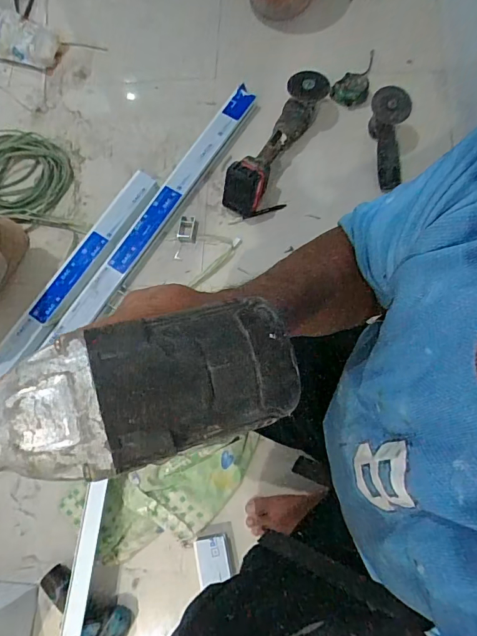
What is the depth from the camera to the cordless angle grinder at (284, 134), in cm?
101.1
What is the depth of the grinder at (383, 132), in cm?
99.6
